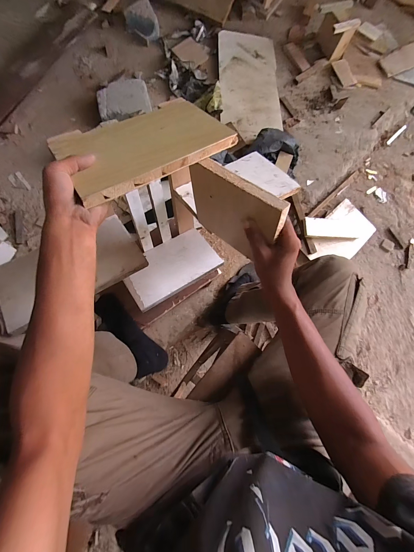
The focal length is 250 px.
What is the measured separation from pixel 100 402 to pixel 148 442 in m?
0.093

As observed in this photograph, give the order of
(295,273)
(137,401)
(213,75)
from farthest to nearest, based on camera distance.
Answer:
(213,75) > (295,273) > (137,401)

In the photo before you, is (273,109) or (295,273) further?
(273,109)

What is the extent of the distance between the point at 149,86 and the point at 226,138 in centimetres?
92.8

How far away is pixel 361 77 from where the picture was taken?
1.159 m

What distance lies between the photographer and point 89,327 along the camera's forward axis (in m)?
0.319

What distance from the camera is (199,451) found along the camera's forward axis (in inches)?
15.15

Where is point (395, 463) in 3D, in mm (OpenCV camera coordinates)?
(211, 210, 280)

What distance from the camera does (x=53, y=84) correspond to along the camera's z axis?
1.048 m

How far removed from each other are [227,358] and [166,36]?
1.384 meters

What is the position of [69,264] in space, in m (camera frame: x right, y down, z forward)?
(-0.168, -0.014, 0.305)

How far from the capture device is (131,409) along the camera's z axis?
0.390 meters

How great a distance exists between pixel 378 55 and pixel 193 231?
1360mm

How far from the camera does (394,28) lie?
1.350m

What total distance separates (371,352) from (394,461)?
2.815ft

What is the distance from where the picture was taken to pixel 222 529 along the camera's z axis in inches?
9.09

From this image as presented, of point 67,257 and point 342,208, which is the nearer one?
point 67,257

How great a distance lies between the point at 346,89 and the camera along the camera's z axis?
1139 millimetres

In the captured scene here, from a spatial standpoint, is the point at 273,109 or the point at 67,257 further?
the point at 273,109

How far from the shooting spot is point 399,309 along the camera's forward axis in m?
1.047

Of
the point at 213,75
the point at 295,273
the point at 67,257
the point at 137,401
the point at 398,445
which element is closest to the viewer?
the point at 67,257

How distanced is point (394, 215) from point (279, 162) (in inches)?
22.58

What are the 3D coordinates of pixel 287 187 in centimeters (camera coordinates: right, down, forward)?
(19.2, -21.1, 59.7)
